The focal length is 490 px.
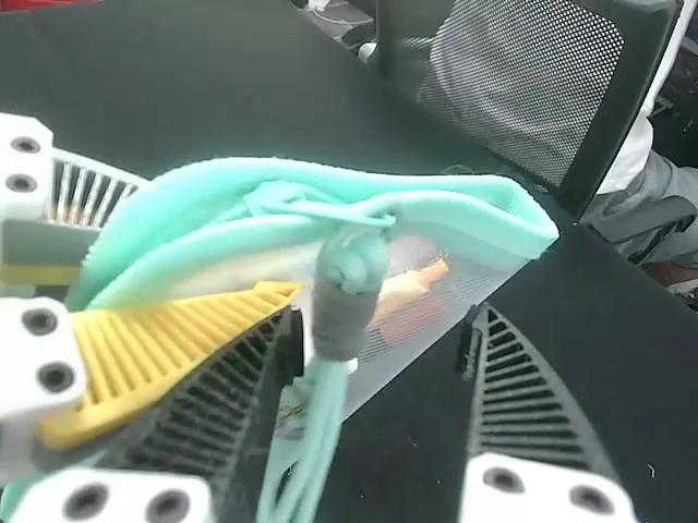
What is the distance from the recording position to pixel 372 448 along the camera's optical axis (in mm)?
298

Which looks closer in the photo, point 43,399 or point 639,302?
point 43,399

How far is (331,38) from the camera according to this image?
640 millimetres

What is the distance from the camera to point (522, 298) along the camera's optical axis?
40.1cm

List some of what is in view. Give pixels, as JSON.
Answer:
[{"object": "mesh-backed chair", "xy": [545, 88]}]

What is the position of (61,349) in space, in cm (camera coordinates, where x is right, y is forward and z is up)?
(-5.1, 9.1, -1.7)

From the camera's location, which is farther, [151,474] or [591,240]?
[591,240]

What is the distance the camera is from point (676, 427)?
13.64 inches

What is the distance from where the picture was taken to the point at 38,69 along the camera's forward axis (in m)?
0.487

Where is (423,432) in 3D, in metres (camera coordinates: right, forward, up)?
(0.051, 0.310, -0.111)

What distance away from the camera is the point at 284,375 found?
11.7cm

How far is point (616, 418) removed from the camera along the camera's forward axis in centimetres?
34.3

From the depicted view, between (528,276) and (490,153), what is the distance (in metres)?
0.169

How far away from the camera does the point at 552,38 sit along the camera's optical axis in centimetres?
53.0

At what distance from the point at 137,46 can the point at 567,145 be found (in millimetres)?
491

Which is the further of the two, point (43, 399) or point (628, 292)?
point (628, 292)

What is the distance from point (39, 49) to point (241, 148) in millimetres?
249

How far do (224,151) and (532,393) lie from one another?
39.7cm
